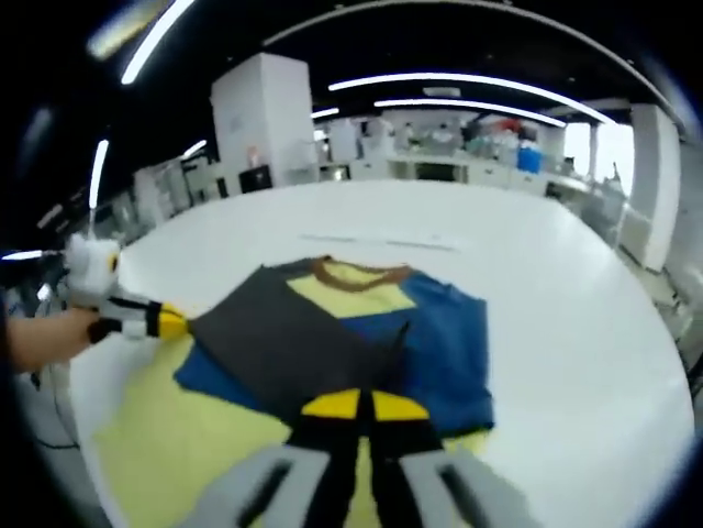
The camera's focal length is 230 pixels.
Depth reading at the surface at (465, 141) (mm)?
4494 mm

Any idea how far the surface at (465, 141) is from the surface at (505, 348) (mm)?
6131 mm

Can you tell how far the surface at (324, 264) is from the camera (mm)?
328 mm

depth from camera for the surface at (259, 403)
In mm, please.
157 mm

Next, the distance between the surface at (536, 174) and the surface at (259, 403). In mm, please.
2499 mm

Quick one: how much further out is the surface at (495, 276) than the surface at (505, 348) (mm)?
93 mm

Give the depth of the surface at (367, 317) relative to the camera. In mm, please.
231 mm

